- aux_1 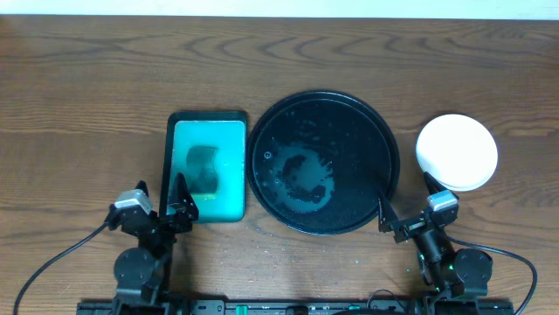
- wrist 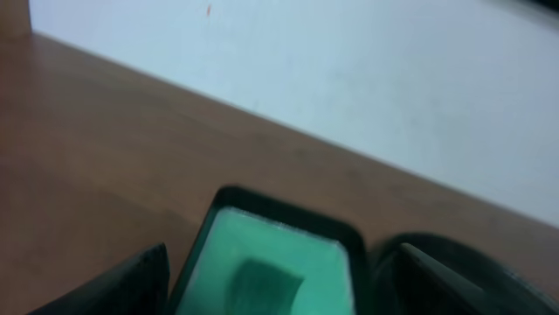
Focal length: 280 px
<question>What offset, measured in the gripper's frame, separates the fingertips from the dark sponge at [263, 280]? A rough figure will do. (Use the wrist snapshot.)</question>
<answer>2 centimeters to the left, 15 centimeters down, 12 centimeters forward</answer>
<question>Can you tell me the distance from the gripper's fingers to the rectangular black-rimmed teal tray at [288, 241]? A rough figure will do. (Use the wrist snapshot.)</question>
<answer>26 centimeters</answer>
